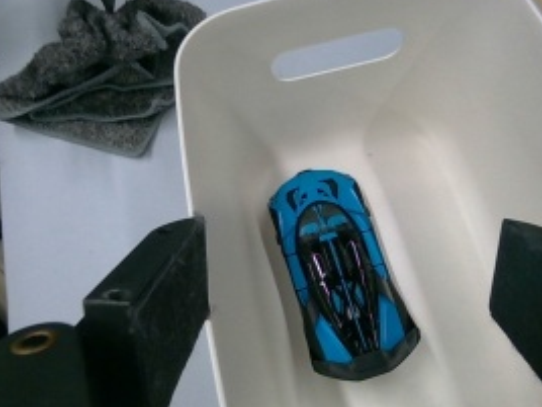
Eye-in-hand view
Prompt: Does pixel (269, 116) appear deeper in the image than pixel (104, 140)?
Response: no

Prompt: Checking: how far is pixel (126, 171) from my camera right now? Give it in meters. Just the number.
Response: 0.377

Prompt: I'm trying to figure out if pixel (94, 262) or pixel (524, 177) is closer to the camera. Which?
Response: pixel (524, 177)

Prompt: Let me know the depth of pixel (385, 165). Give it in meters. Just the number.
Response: 0.348

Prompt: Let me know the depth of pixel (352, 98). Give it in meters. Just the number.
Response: 0.312

